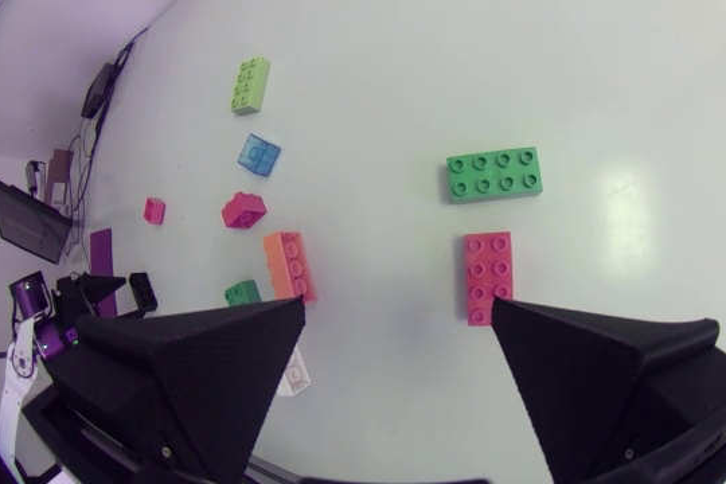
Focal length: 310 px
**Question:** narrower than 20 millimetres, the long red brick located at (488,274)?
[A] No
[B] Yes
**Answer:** A

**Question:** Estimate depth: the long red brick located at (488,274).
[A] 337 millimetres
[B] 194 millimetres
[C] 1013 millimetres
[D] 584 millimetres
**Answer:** B

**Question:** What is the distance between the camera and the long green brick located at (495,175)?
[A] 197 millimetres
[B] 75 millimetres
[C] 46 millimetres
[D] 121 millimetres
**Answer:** A

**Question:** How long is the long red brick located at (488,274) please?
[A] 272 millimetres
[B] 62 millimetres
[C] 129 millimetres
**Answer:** B

